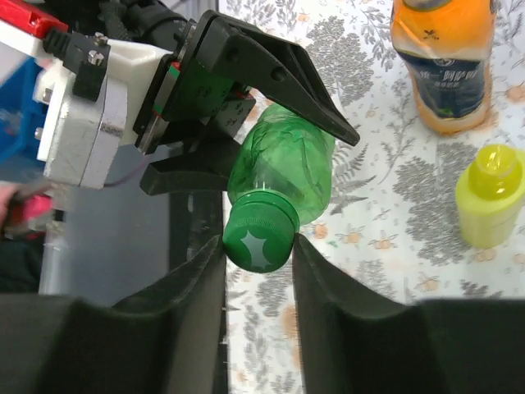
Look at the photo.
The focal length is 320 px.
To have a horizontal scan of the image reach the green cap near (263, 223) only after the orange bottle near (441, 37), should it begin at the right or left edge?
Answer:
right
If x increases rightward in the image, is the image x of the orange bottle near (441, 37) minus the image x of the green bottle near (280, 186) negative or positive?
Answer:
positive
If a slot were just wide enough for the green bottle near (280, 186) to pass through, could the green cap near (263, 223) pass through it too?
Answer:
yes
